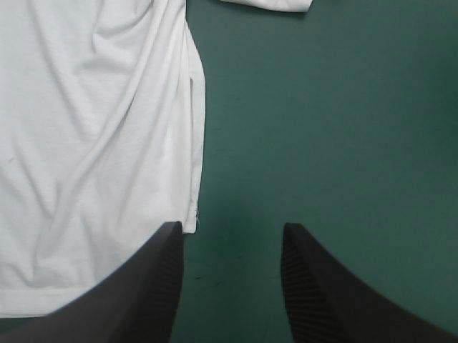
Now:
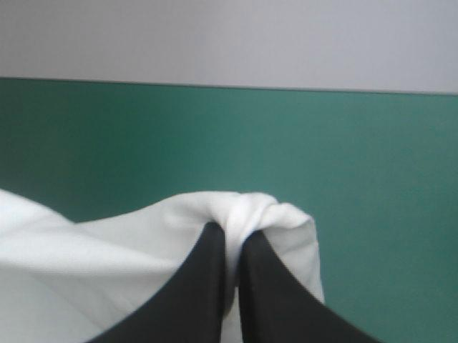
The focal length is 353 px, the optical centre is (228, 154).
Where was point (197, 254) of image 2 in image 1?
on the gripper
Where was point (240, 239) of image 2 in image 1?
moved
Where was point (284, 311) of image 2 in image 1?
on the gripper
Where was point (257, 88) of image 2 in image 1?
out of view
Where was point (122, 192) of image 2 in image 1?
out of view
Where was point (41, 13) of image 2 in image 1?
out of view
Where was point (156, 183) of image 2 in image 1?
out of view
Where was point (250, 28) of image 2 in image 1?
out of view
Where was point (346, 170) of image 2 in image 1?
out of view
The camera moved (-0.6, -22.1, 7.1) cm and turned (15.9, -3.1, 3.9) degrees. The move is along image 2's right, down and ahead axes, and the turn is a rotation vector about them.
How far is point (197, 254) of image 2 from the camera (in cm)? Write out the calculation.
In image 1: it moves with the camera, so can't triangulate
Estimated depth: about 9.5 cm
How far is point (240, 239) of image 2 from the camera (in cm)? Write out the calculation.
In image 1: it moved, so can't triangulate
Estimated depth: about 10.4 cm
